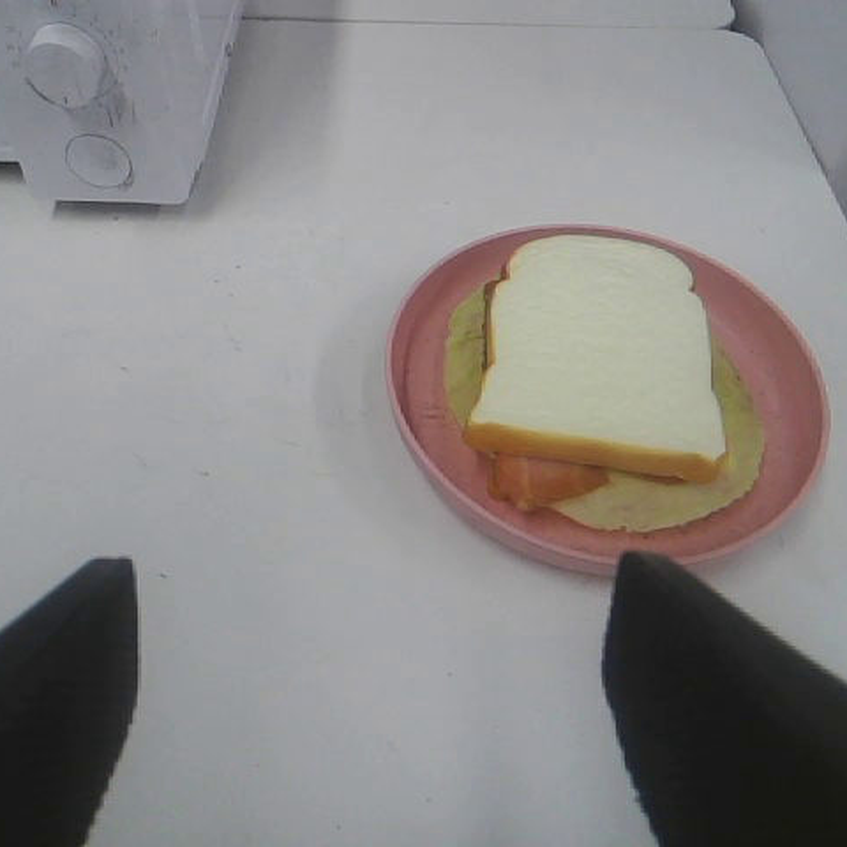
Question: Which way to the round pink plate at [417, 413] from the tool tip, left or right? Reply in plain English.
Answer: Right for the round pink plate at [417, 413].

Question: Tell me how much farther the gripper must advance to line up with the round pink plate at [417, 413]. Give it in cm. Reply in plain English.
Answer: Approx. 30.2cm.

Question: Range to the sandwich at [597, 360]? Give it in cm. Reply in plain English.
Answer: Maybe 39.8cm.

